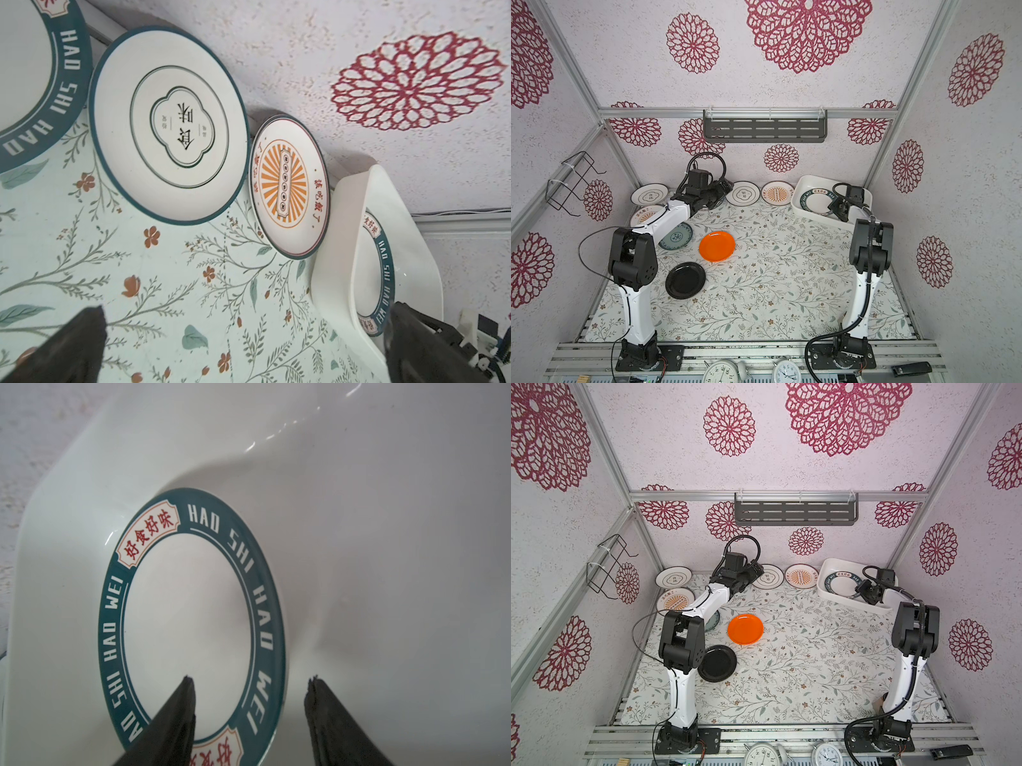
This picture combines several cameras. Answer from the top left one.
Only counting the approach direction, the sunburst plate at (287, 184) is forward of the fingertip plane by 0.28 m.
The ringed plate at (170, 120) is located 0.22 m from the end effector's fingertips.
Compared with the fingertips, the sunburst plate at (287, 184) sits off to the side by 0.06 m to the right.
